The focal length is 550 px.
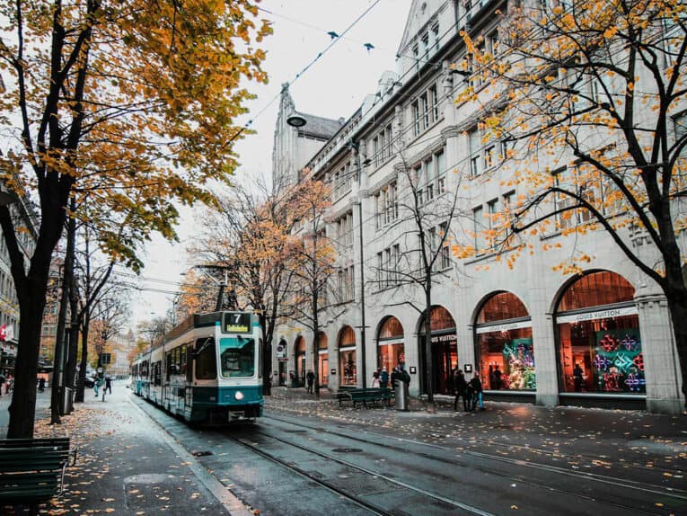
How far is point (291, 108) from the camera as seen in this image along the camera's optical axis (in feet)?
178

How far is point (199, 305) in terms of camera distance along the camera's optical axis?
4008 cm

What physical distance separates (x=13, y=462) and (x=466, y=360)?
2216cm

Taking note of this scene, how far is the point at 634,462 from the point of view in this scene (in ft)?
31.1

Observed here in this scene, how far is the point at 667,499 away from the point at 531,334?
16.0 meters

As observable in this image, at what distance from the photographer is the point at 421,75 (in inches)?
1167

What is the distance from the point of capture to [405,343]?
31024 millimetres

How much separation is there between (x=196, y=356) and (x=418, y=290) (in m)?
15.8

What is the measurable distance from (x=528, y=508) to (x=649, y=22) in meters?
9.16

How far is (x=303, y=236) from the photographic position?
39440 mm

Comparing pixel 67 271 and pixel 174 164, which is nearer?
pixel 174 164

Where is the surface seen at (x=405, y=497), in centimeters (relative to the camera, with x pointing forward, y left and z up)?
(718, -81, -312)

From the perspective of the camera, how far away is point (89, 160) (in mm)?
9818

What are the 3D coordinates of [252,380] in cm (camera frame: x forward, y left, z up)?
(1592, 264, -356)

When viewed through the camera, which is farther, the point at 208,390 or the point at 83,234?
the point at 83,234

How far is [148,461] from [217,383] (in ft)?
17.1

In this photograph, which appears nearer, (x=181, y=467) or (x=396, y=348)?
(x=181, y=467)

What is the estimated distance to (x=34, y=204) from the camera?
15508 mm

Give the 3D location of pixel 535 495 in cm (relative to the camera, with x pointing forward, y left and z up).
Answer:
(723, -252, -311)

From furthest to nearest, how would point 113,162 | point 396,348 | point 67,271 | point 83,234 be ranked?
point 396,348 → point 83,234 → point 67,271 → point 113,162

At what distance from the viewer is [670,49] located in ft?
55.4

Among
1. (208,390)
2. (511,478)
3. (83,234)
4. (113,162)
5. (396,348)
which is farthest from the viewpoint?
(396,348)

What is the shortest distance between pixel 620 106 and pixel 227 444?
16.8 m
